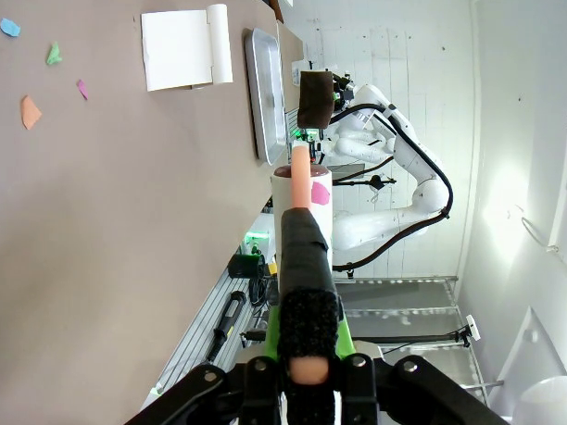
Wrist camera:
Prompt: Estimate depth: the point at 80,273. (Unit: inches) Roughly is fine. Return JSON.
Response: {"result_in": 10}

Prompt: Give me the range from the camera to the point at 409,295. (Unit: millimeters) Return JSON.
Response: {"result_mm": 4112}

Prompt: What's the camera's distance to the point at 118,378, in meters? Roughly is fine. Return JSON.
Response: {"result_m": 0.30}

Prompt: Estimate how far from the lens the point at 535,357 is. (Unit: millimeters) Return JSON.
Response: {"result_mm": 1934}

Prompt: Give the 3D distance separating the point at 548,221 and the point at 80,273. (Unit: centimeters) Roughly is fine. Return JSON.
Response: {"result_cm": 278}

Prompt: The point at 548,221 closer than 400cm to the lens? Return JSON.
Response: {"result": true}

